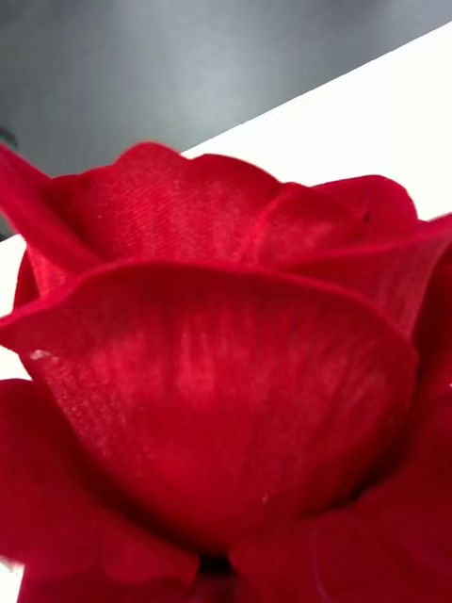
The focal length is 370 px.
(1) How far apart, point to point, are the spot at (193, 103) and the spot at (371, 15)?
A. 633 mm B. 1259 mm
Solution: A
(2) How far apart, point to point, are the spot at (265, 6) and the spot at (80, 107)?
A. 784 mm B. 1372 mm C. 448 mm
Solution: A
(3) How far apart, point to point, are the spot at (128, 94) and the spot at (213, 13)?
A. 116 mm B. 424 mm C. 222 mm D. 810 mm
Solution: B
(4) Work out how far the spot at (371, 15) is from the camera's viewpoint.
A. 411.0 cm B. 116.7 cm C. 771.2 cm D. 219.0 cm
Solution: B
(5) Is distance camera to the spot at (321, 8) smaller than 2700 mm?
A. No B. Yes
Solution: B
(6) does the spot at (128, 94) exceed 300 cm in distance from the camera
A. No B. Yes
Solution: A
